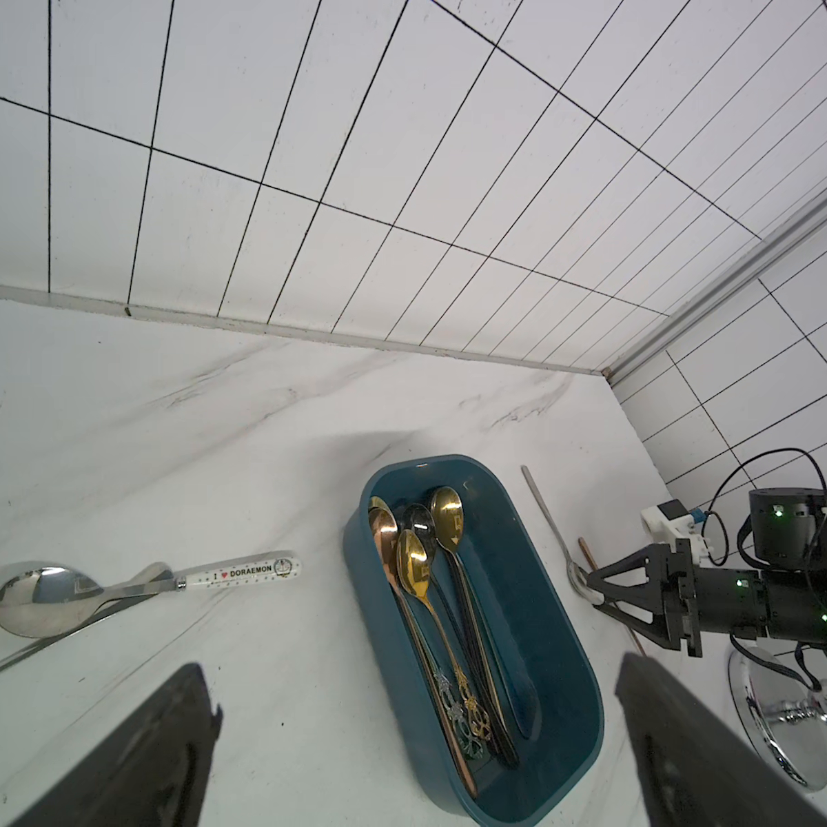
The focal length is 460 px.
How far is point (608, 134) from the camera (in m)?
0.449
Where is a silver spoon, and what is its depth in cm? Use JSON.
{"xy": [49, 598], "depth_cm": 27.3}
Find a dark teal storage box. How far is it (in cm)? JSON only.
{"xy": [509, 581], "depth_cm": 42.9}
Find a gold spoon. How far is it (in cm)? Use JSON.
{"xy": [413, 558], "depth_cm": 39.6}
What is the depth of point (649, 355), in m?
0.817
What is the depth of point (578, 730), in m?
0.365
